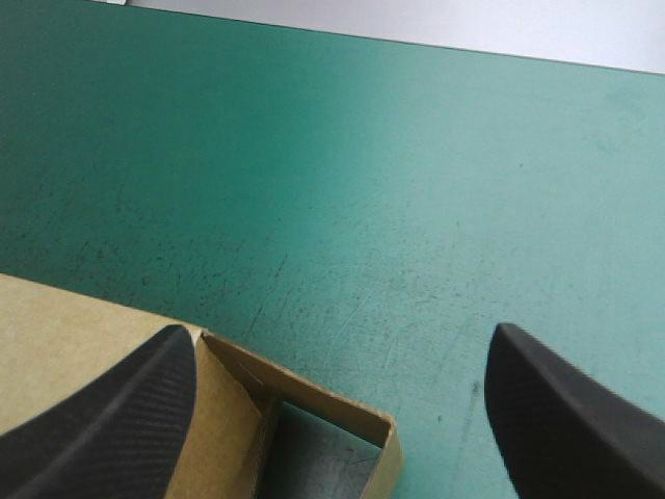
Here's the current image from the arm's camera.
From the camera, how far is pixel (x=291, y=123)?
56 cm
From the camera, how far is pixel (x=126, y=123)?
58 cm
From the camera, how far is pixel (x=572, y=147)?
50 cm
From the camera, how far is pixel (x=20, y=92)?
63 cm
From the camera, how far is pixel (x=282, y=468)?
40 cm
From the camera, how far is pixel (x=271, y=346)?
45 cm
